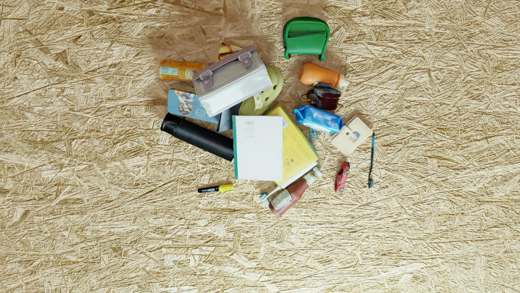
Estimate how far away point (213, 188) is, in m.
1.24
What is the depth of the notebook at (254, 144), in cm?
112.1
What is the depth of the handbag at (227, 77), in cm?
102.9
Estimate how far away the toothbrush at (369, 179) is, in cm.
119.5
